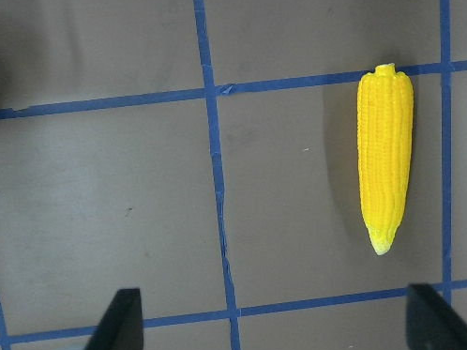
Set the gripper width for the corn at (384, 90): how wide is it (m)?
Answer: Approximately 0.046 meters.
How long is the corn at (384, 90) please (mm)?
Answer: Probably 185 millimeters.
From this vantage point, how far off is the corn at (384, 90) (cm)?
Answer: 39.4 centimeters.
